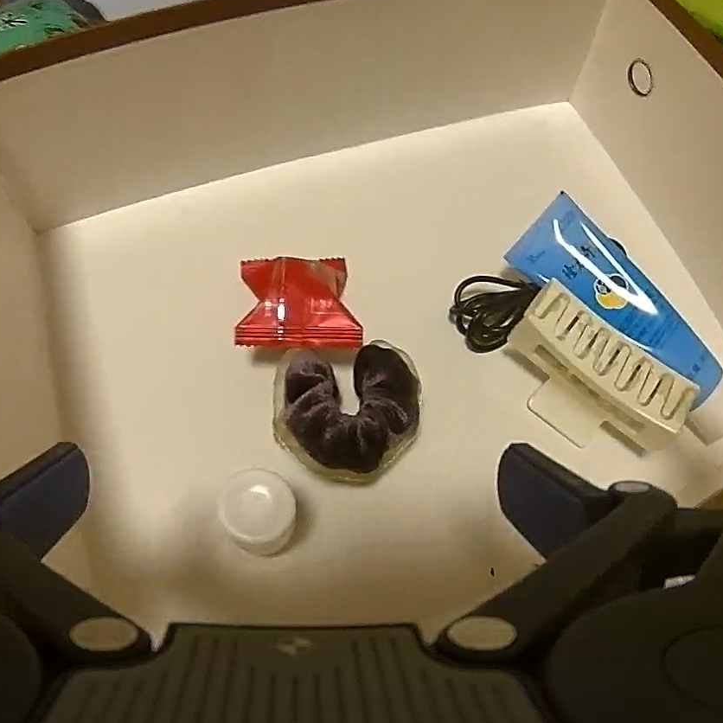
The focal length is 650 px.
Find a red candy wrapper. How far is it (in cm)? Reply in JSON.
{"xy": [298, 310], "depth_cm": 26.7}
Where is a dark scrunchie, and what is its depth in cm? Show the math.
Pixel: (337, 439)
Edge pixels: (284, 408), (419, 408)
Span in pixels = 419 - 284 = 135 px
True span ≈ 5.3 cm
Distance from the camera = focal length × true span / span in pixels = 650 × 5.3 / 135 = 25.5 cm
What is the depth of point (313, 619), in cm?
23.6
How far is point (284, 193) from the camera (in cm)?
34.2
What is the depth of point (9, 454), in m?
0.192
